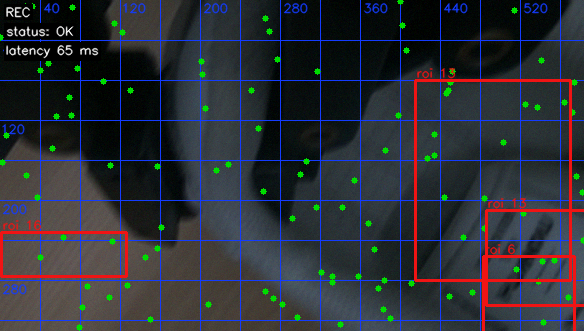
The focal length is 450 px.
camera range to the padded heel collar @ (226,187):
8.8 cm.
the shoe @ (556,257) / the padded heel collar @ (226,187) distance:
9.1 cm.
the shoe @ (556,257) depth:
12.3 cm.
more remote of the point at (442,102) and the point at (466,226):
The point at (442,102).
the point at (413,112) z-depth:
17.8 cm.
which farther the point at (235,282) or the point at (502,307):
The point at (235,282).
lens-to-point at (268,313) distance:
18.4 cm.
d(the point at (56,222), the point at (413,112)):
15.3 cm.
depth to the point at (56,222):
18.3 cm.
